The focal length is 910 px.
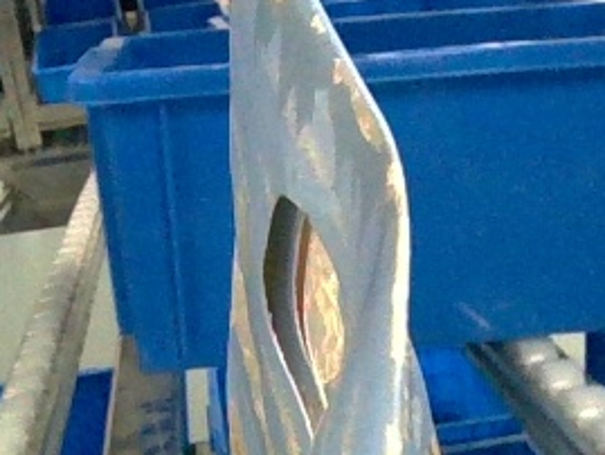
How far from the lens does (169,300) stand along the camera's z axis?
1.716 ft

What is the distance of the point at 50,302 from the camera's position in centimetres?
78.2

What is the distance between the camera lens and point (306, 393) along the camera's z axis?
0.126 metres

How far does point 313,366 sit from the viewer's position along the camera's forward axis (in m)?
0.127

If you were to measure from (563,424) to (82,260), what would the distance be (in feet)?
1.813

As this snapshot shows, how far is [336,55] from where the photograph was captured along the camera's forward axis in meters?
0.092

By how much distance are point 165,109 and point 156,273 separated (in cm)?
9.7

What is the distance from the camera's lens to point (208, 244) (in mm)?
512

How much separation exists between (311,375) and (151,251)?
39.5 centimetres

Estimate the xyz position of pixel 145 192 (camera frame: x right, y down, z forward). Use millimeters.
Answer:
(-87, -19, 499)

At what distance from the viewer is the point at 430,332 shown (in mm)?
548

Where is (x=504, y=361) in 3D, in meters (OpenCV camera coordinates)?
(0.128, 0.086, 0.582)

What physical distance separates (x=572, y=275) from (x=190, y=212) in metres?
0.228

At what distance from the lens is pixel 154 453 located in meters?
0.475

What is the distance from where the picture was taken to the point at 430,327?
54.7cm

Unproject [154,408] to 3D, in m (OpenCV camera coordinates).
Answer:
(-0.087, 0.106, 0.520)
